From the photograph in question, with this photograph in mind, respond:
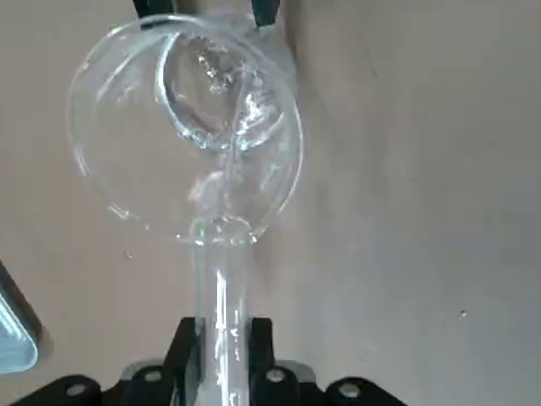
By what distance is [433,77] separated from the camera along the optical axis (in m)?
0.220

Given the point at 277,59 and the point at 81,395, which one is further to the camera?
the point at 277,59

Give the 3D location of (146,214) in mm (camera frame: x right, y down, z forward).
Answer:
(-74, 7, 258)

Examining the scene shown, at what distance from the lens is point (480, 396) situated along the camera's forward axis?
0.322m

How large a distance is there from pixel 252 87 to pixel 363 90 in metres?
0.057

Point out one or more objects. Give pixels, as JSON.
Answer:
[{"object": "thin clear glass test tube", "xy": [223, 317]}]

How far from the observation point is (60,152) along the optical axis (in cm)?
25.3

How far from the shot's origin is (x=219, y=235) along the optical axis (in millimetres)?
163

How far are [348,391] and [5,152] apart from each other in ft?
0.812

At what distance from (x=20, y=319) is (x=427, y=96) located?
0.314 m

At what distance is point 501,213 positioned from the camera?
0.827ft

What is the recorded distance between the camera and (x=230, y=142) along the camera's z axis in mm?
232

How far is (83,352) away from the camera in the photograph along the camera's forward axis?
1.094 ft

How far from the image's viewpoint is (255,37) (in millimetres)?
211

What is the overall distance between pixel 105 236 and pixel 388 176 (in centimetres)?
18.0

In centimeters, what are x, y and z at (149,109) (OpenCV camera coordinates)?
(-6.7, -5.2, 23.8)

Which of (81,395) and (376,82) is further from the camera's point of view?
(376,82)

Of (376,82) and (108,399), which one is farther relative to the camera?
(376,82)
